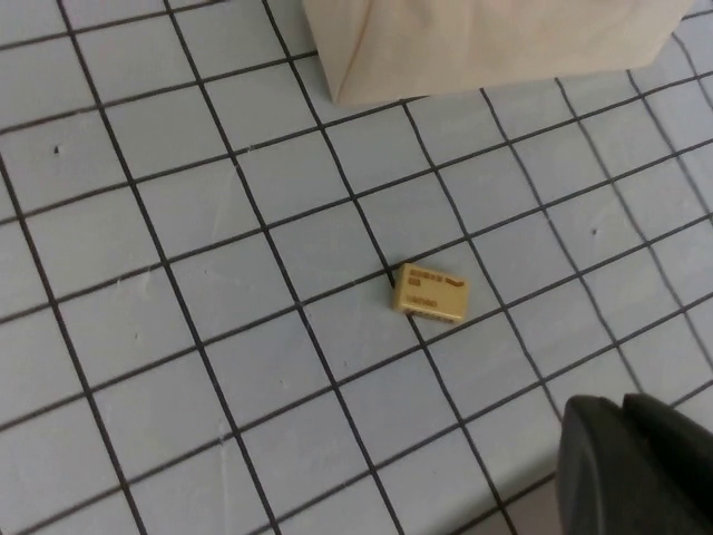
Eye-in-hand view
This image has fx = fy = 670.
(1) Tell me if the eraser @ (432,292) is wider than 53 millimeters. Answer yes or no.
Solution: no
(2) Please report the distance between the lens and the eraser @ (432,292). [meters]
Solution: about 0.327 meters
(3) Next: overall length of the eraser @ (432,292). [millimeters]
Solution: about 37 millimeters
